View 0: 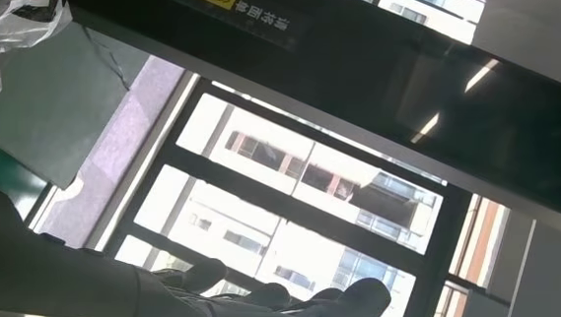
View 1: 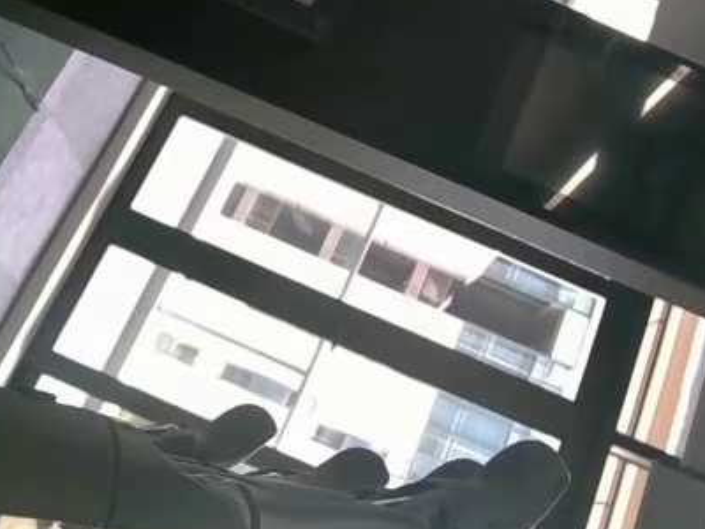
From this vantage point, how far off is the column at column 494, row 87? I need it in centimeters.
41.5 cm
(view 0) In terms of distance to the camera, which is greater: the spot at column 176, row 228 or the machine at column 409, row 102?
the spot at column 176, row 228
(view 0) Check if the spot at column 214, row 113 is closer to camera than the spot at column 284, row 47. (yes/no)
no
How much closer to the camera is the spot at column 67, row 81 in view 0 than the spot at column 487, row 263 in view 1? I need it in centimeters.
178.1 cm
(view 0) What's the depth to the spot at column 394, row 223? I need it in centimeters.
223.8 cm
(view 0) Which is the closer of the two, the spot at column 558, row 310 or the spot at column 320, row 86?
the spot at column 320, row 86
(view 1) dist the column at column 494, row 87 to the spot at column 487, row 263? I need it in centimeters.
198.2 cm
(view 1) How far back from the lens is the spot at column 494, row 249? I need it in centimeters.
237.5 cm
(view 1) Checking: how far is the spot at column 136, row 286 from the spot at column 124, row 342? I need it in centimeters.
17.3 cm
